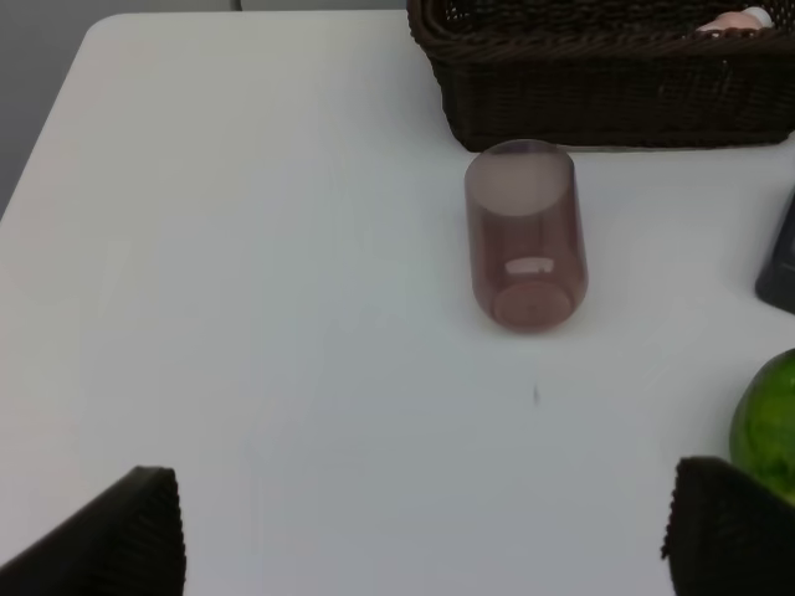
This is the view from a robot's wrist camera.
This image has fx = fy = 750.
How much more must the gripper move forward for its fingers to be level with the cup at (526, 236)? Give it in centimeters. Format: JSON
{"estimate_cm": 28}

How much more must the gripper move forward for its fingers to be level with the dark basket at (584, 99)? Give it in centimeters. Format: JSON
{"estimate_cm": 37}

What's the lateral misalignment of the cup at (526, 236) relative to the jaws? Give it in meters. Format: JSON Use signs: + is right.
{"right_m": 0.06}

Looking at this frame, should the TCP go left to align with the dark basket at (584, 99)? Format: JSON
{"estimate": false}

